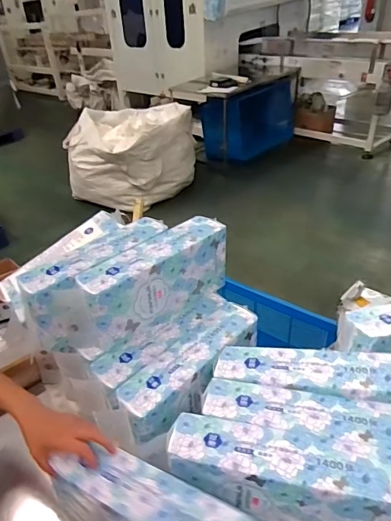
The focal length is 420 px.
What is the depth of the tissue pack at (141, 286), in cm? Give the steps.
Endpoints: (73, 335), (225, 255)
Physical span ≈ 37.9 cm
Apparent span = √((225 − 73)² + (335 − 255)²) = 172 px
Distance from the camera = focal length × physical span / apparent span = 420 × 37.9 / 172 = 92.5 cm
